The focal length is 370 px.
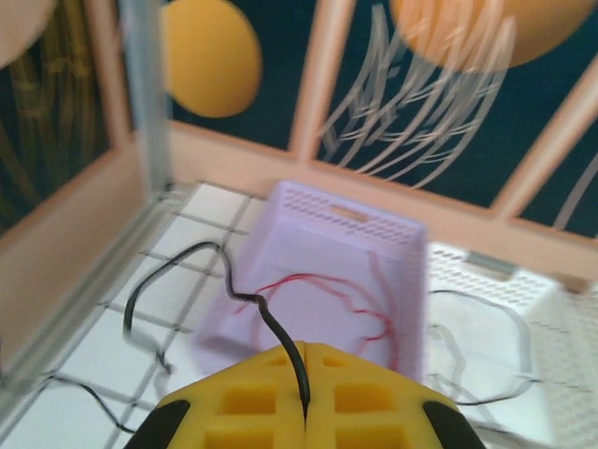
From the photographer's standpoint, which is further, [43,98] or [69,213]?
[69,213]

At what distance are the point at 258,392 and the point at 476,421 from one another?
50.0 cm

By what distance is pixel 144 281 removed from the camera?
0.522m

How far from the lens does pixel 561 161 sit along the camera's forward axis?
1.757 ft

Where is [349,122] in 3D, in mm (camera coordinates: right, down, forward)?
(81, -161, 568)

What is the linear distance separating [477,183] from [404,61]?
0.756ft

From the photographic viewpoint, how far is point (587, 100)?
478mm

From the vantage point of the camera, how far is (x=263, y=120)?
59.7 cm

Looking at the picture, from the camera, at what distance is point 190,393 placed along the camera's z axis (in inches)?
2.65

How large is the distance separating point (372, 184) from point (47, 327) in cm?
51.3

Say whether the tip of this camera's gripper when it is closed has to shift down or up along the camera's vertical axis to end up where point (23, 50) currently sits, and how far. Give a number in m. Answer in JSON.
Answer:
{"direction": "up", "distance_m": 0.210}

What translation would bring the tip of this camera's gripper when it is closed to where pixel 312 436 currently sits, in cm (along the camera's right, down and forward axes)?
(0.1, -0.2, -3.7)

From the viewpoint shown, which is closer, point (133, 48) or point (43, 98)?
point (43, 98)

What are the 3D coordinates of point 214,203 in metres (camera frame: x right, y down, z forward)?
(-0.149, -0.042, 0.668)

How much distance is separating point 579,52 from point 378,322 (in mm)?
428

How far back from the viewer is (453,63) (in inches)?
19.07

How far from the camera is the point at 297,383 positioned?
7.0 cm

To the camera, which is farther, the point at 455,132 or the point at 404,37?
the point at 455,132

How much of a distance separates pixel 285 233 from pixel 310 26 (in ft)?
1.044

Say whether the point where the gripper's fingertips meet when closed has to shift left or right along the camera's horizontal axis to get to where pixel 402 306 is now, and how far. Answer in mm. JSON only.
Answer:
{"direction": "right", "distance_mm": 155}

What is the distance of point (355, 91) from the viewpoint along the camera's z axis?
536 mm

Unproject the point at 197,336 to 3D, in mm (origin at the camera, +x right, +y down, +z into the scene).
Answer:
(-106, 117, 393)

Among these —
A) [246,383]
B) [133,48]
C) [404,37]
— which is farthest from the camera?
[133,48]

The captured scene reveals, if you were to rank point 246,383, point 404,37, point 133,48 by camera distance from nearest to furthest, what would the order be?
point 246,383 → point 404,37 → point 133,48

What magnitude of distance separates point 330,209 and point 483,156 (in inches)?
9.78

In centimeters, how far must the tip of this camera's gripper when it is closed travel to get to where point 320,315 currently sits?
44.8

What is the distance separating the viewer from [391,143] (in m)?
0.576
